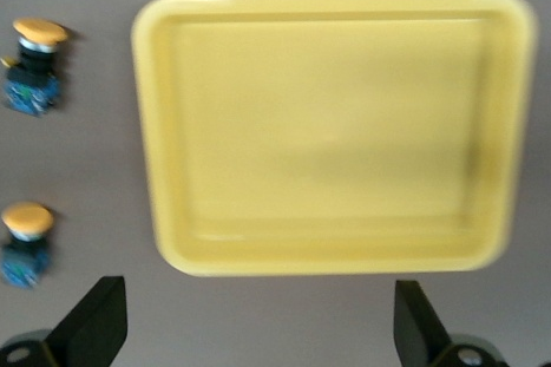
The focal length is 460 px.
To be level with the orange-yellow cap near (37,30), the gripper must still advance 9 inches.
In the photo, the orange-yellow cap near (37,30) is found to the left of the gripper.
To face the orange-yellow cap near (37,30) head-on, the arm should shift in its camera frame up.
